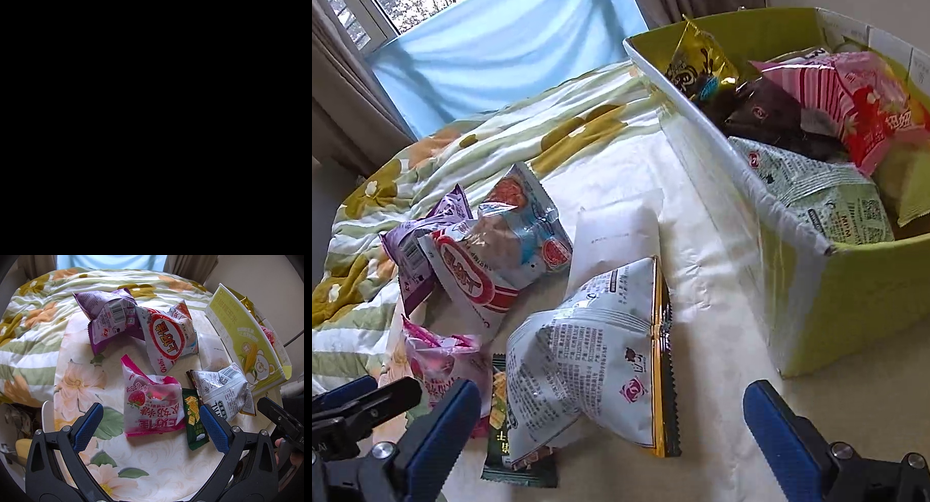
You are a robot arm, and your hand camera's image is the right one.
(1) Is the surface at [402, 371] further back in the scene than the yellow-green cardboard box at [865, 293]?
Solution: Yes
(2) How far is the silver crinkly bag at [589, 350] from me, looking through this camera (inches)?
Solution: 6.2 in
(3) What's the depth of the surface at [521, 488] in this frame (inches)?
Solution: 6.8 in
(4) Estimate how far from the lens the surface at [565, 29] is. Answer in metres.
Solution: 1.211 m
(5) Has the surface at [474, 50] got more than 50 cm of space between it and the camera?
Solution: Yes
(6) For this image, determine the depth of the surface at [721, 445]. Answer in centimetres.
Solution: 16.1 cm
